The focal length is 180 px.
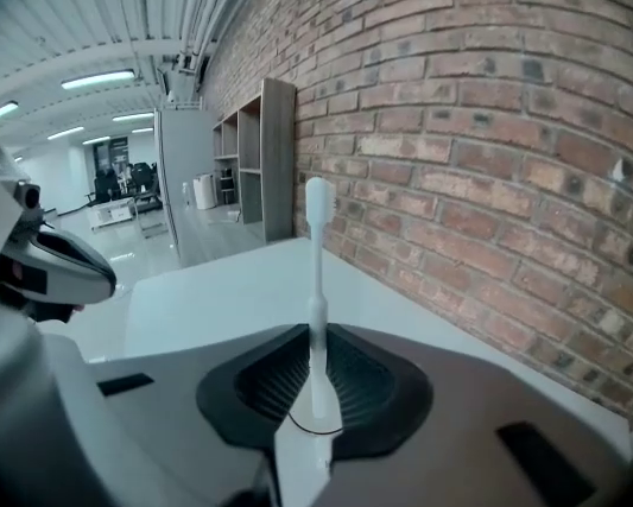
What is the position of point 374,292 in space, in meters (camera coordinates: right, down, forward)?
(0.148, 0.101, 0.444)

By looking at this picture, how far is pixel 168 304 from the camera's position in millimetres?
360

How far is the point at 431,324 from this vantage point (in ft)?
1.148

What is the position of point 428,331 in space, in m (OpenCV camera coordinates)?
(0.236, 0.170, 0.335)

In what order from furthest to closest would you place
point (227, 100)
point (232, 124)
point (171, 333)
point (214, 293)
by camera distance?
1. point (227, 100)
2. point (232, 124)
3. point (214, 293)
4. point (171, 333)

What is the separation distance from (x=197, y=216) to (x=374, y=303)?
102.1 centimetres

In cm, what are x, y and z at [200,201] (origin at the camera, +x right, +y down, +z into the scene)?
(-74.9, -32.5, 100.9)

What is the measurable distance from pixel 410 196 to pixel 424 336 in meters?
0.297

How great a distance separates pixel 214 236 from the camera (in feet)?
2.315

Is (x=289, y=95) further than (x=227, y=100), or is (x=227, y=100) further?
(x=227, y=100)

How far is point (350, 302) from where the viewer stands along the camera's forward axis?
41.8cm

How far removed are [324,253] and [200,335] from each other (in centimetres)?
42.3

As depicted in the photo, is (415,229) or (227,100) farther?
(227,100)

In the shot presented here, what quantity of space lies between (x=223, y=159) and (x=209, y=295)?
1.050 meters

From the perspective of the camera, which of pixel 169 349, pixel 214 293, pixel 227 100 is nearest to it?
pixel 169 349

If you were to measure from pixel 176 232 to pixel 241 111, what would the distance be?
123.9 cm

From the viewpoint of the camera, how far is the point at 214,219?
0.892 m

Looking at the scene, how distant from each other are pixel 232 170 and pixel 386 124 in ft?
3.553

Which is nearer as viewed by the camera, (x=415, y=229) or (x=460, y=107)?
(x=460, y=107)

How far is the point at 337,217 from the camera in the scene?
54.0cm

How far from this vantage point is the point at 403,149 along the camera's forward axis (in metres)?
0.323

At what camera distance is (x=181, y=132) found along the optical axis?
1.064 metres

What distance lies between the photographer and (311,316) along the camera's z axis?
4.62 inches
